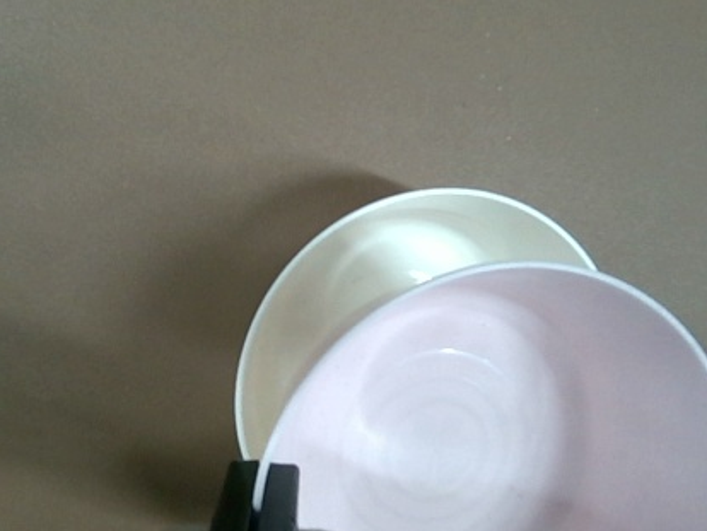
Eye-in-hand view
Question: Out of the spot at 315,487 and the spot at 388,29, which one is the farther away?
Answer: the spot at 388,29

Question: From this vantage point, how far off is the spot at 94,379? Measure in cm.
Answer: about 20.3 cm

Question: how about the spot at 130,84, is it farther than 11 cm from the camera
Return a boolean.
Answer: true

